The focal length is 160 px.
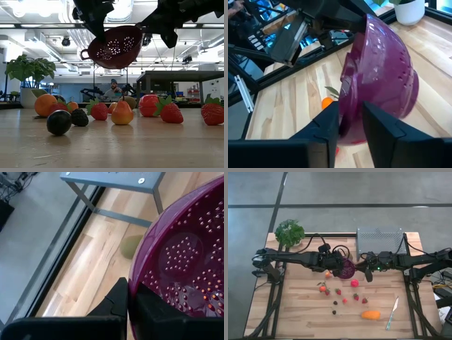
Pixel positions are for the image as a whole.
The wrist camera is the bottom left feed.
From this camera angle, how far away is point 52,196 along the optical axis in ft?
6.743

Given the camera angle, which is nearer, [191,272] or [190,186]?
[191,272]

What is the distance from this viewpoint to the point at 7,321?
5.387 ft

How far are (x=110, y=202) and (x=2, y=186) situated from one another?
2736 millimetres

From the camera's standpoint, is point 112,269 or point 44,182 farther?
point 44,182

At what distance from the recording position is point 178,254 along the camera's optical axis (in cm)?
13.1

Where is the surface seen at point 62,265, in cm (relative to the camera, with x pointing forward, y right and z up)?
(42.8, -13.7, -2.6)

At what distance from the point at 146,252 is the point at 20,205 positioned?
8.956 feet

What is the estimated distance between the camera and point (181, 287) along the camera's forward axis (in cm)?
13.9

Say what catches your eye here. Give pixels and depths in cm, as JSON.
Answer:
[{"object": "brown kiwi", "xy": [130, 246], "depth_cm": 30.6}]

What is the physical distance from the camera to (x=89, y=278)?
14.89 inches

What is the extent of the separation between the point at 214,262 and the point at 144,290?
9.0cm

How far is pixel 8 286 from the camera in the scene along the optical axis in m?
1.829

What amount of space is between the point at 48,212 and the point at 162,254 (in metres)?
2.099

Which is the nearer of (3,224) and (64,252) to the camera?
(64,252)

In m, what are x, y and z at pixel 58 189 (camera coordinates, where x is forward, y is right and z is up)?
(2.045, -0.698, 0.883)

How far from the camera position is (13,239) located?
210.6 cm

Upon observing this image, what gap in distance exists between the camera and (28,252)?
1892mm
